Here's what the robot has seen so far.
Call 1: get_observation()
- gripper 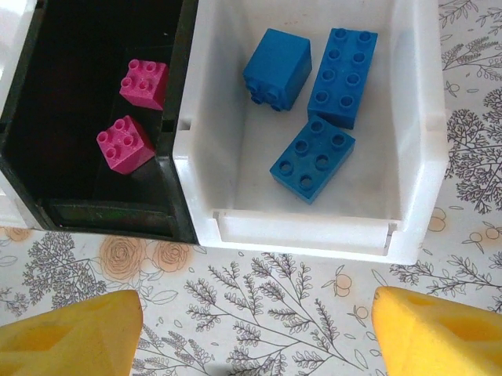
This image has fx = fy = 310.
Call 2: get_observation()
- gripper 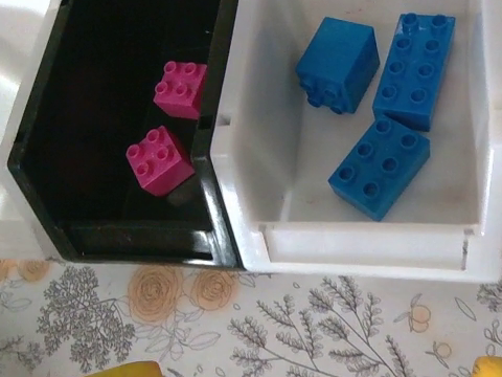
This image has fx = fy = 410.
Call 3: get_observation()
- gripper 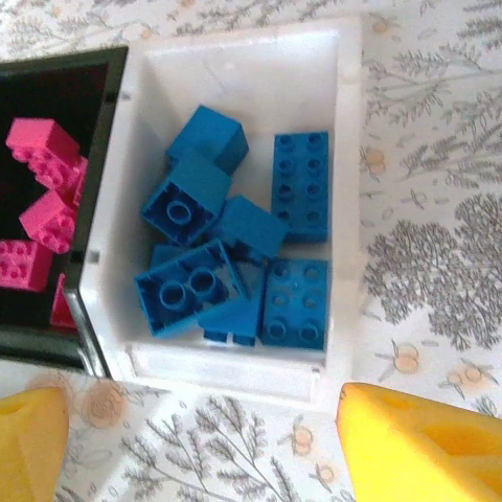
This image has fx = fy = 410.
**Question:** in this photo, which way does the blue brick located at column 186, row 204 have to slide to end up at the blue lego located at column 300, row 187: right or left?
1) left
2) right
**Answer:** 2

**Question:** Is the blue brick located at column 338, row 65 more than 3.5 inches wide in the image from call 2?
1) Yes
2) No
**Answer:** 2

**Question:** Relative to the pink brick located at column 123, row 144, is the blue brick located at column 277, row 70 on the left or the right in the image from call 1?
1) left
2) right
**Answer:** 2

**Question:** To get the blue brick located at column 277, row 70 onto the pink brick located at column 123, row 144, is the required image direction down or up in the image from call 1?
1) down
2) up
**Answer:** 1

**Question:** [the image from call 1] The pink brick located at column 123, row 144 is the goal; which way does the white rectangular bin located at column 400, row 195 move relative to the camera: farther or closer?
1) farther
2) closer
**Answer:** 1

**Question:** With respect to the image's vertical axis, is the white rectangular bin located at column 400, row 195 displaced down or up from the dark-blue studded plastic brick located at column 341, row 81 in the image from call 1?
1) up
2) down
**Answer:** 2

